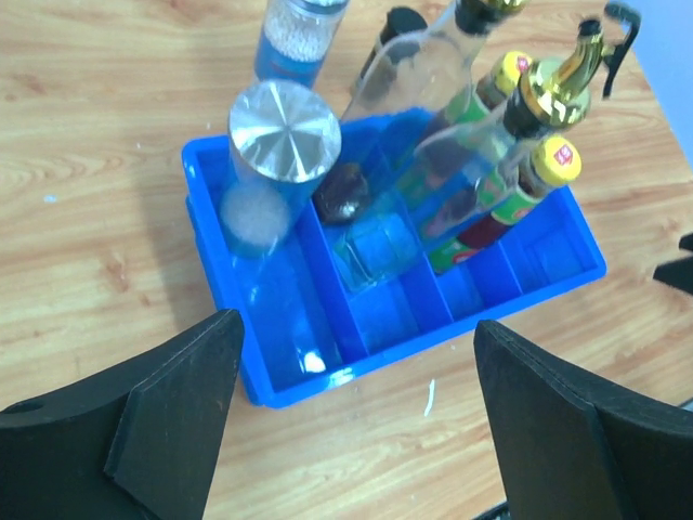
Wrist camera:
Question: Find the distance between the bin near column 270, row 272 and the camera.
Answer: ~16 in.

Question: Where along the depth axis is pixel column 476, row 486, counting from the camera?
Answer: ~16 in.

Question: For pixel column 355, row 280 and pixel column 416, row 75, how much farther from the camera is the first?
Answer: ~5 in.

Question: How far does the camera sit from pixel column 370, row 439?
Answer: ~16 in.

Question: Need depth of pixel column 687, row 315 from the camera.
Answer: ~23 in.

Question: Give the depth of pixel column 300, row 417 relative to the camera.
Answer: ~15 in.

Question: How far away does pixel column 455, row 496 sit from the point where this was shot?
Answer: ~16 in.

Question: Measure the straight-line distance from pixel column 476, row 486 to the bin near column 270, row 272.
Answer: ~11 in.

